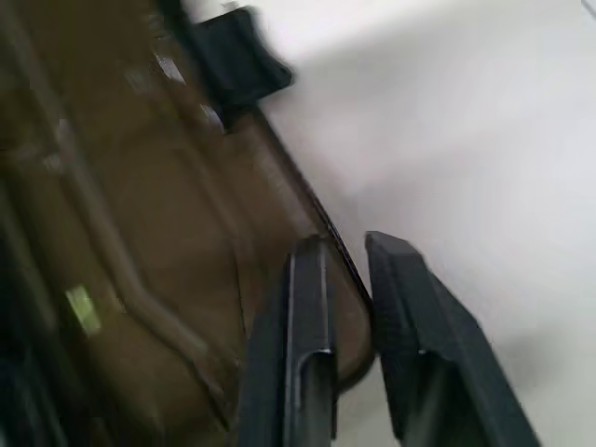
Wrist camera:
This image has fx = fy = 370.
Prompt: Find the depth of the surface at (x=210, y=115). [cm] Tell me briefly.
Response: I'd say 11.2 cm.

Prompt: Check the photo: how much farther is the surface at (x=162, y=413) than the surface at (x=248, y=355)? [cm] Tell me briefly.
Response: Approximately 3.0 cm.

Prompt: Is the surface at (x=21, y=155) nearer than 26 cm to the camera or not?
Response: Yes

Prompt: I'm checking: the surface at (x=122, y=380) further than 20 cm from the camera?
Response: No

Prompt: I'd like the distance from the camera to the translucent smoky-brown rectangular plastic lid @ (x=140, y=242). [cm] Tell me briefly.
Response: Maybe 10.5 cm.

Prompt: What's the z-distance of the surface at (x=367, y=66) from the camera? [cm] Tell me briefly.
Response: The camera is 13.4 cm from the surface at (x=367, y=66).

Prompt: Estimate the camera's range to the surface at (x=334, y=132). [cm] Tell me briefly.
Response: Maybe 12.4 cm.

